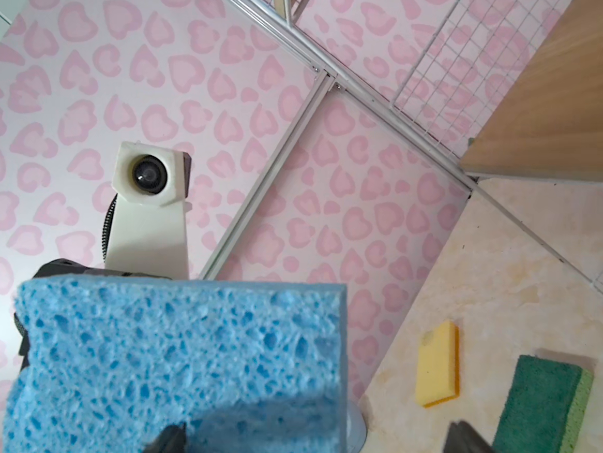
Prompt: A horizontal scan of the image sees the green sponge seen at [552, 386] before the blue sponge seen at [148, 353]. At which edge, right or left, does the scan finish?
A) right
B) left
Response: B

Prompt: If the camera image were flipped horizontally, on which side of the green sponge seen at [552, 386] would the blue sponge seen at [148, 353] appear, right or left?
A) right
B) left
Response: A

